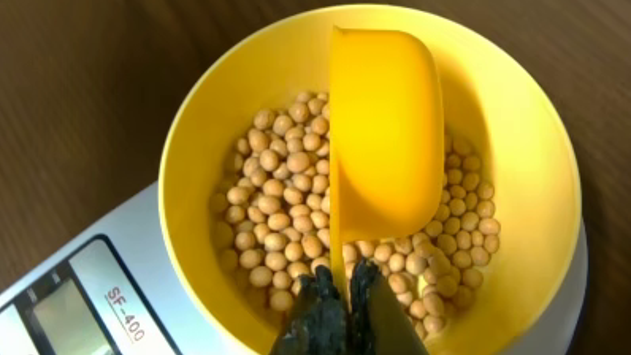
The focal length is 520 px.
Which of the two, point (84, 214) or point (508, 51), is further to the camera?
point (508, 51)

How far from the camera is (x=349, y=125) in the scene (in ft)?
0.384

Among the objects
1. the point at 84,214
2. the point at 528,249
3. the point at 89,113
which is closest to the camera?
the point at 528,249

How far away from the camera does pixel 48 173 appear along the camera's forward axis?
241 mm

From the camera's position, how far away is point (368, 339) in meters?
0.073

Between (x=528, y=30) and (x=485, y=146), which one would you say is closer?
(x=485, y=146)

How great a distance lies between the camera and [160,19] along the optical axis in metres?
0.276

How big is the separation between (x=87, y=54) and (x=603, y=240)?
26.4 centimetres

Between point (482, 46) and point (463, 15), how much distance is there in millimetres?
123

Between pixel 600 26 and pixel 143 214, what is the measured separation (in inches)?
9.83

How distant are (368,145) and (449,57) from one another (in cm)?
7.1

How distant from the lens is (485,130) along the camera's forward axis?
180 mm

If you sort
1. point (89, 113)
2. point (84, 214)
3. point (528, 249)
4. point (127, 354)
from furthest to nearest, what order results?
point (89, 113) > point (84, 214) > point (127, 354) > point (528, 249)

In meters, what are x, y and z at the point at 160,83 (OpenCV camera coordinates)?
(-0.078, -0.048, 0.260)

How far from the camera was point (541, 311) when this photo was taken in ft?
0.464

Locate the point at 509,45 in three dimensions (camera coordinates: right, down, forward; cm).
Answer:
(10.3, -7.0, 26.4)

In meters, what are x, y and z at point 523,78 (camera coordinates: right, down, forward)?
(0.066, -0.031, 0.159)

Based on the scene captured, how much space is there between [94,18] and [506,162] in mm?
228

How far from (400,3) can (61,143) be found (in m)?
0.188

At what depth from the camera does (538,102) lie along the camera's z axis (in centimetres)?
15.8

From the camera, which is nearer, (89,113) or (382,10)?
(382,10)

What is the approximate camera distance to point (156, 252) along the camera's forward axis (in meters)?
0.200

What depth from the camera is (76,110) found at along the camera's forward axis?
0.835ft
